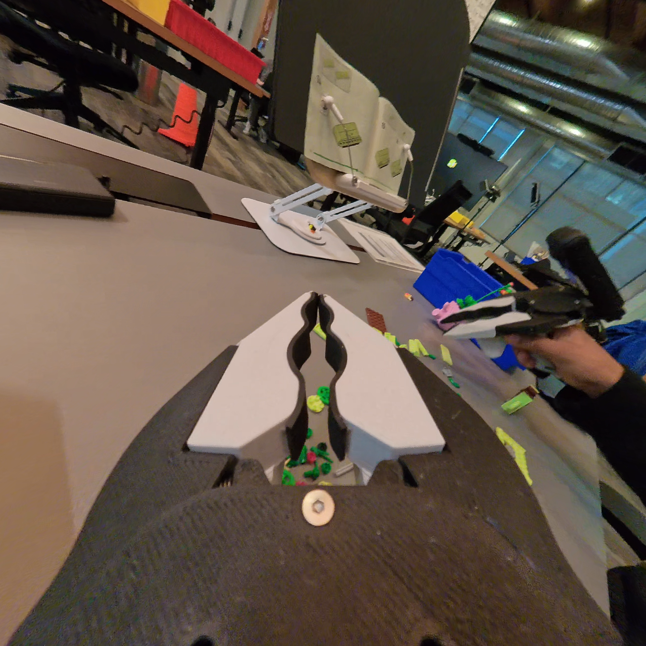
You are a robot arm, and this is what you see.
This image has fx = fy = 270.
**i need the depth for the spot at pixel (302, 159)**
190 in.

**Is it the case that the spot at pixel (61, 415) is closer to the camera than the spot at pixel (505, 466)?**
No.

**what depth is the spot at pixel (13, 209) at**
9 in.

**Estimate the camera's range to the spot at pixel (487, 23).**
152 in.

**At what distance from the camera does the spot at pixel (469, 527) appear?**
2 in.

